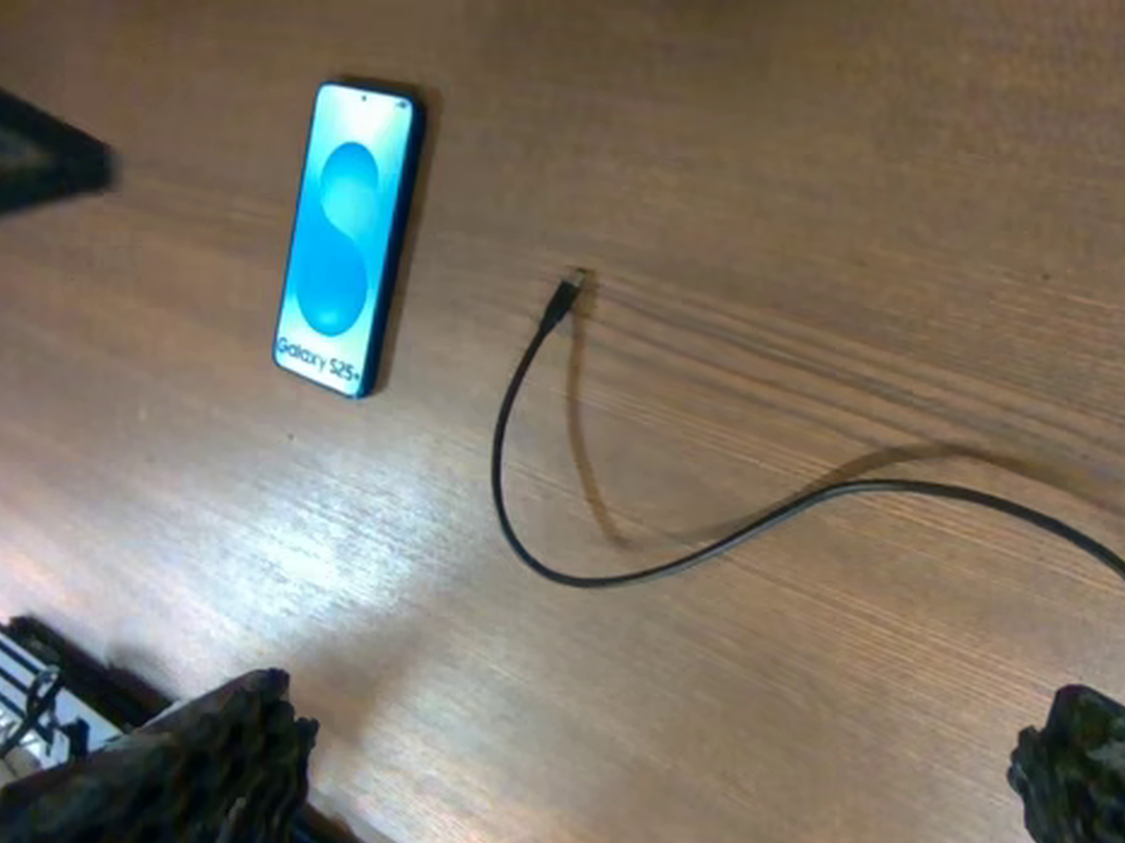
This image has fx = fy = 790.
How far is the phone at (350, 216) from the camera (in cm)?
42.0
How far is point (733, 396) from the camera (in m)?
0.336
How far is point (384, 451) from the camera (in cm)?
42.3
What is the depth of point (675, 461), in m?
0.349
